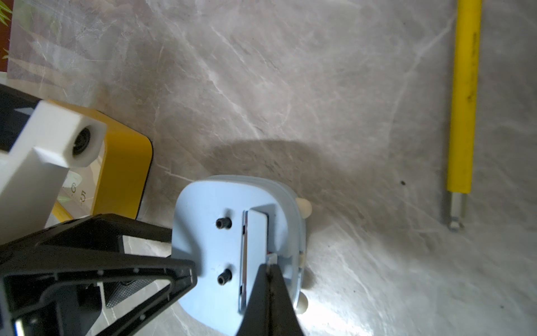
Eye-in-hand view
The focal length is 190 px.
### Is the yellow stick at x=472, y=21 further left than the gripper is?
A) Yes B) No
B)

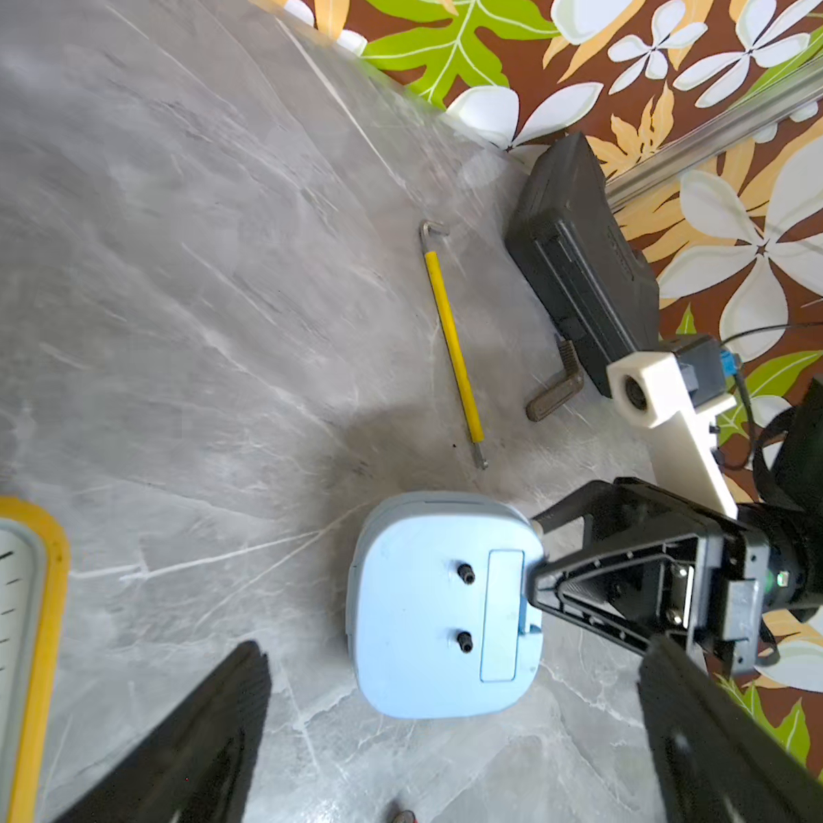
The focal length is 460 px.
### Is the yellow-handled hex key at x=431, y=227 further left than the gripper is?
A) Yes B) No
A)

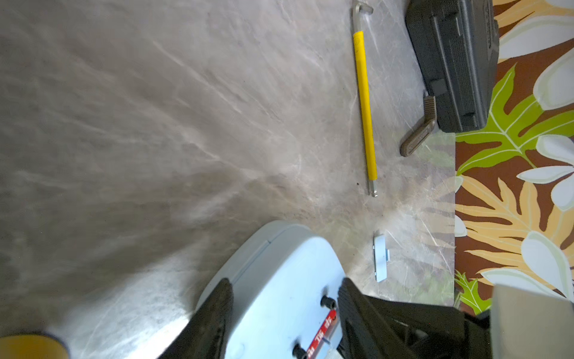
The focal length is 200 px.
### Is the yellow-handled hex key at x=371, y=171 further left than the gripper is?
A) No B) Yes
A)

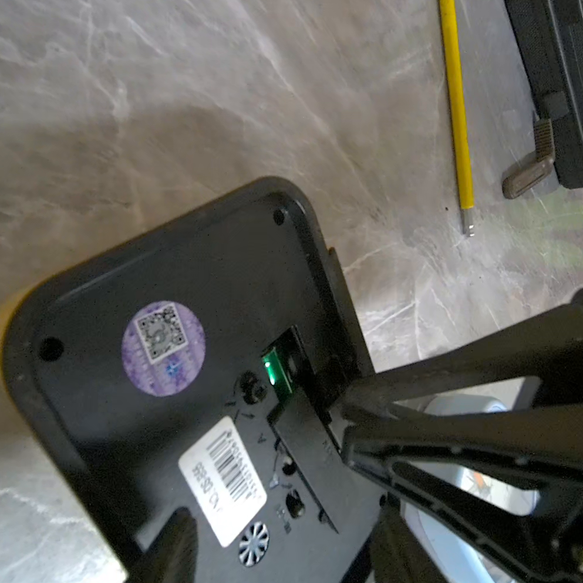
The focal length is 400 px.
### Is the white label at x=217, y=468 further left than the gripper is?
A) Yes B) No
A)

